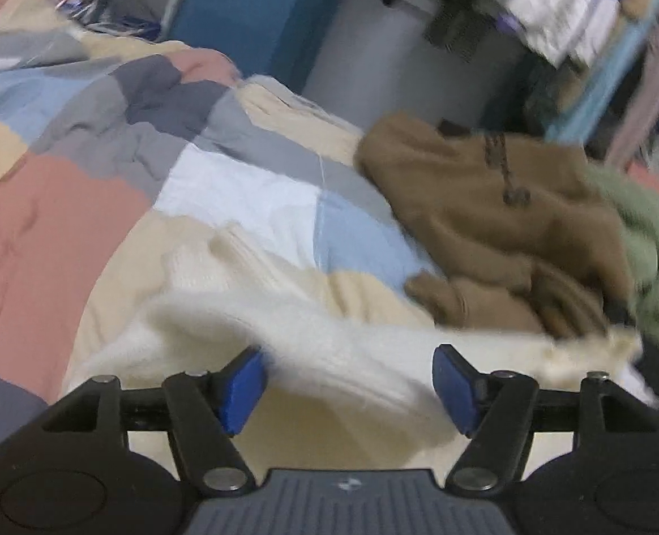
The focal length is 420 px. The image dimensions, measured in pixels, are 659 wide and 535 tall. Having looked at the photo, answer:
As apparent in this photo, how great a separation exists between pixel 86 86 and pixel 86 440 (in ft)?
1.863

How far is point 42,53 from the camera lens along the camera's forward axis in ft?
1.580

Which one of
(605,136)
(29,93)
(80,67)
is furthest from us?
(605,136)

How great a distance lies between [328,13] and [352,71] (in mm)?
399

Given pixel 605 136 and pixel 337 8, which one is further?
pixel 337 8

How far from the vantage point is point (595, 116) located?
149.5 centimetres

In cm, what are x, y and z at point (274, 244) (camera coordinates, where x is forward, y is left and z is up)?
(46.7, 6.0, 2.5)

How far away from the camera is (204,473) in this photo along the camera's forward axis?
0.207 ft

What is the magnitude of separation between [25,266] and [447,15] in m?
2.296

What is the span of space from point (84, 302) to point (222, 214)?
0.214 meters

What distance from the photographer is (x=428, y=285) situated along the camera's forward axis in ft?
1.569

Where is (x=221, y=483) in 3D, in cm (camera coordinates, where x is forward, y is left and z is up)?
(6.1, 1.8, -3.4)

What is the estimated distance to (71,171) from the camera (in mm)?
398

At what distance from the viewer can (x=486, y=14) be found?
1.628m

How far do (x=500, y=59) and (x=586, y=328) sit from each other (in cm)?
211.4

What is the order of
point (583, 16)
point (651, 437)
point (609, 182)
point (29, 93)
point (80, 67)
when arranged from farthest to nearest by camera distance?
point (583, 16) > point (609, 182) > point (80, 67) > point (29, 93) > point (651, 437)

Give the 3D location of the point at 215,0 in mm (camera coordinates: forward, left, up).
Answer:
(1339, 445, 997)

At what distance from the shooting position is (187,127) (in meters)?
0.584

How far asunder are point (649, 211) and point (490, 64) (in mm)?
1805

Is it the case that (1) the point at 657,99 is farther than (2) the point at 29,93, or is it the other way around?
(1) the point at 657,99

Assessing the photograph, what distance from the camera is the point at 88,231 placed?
348mm

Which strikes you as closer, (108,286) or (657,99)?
(108,286)

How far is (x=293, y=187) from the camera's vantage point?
1.850ft
